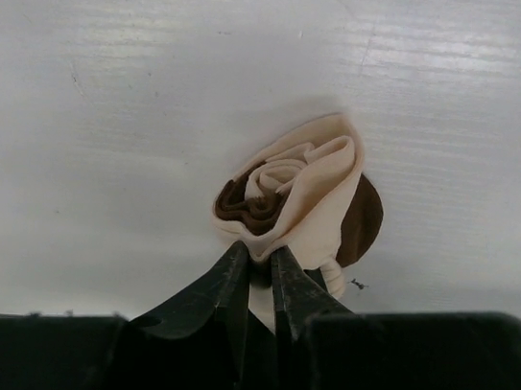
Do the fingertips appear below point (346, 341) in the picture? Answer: No.
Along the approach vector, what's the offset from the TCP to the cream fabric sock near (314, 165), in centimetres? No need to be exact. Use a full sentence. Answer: The cream fabric sock near (314, 165) lies ahead of the gripper tips, along the gripper axis, by 2 cm.
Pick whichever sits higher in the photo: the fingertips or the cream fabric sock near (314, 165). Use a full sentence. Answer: In the photo, the cream fabric sock near (314, 165) appears higher than the fingertips.
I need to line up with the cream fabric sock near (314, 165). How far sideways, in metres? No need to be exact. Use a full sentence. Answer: The side offset from the fingertips to the cream fabric sock near (314, 165) works out to 0.02 m right.
